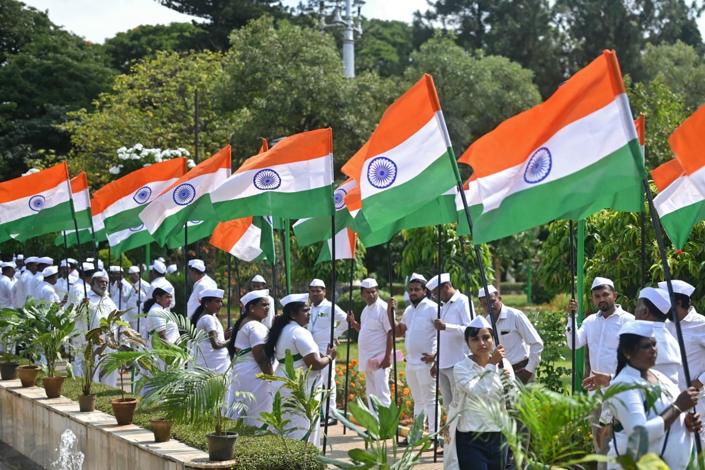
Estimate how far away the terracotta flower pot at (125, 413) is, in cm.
823.4
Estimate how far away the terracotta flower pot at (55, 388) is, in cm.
1003.9
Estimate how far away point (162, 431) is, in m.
7.406
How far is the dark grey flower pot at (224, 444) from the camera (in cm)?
658.6
